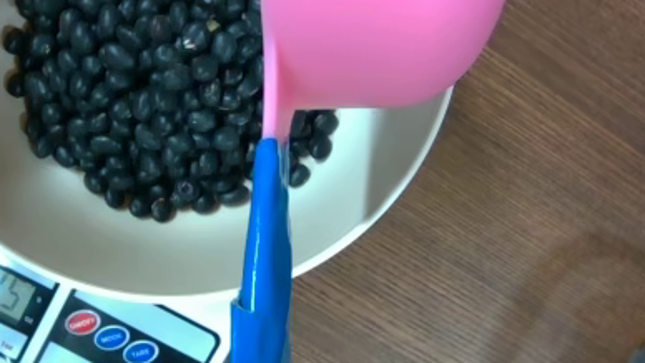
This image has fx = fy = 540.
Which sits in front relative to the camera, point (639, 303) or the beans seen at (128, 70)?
the beans seen at (128, 70)
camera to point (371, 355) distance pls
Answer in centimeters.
27.0 cm
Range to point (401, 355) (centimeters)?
27.3 cm
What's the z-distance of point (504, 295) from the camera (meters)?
0.283 m
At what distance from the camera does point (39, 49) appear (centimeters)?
18.5 cm
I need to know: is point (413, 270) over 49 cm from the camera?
no
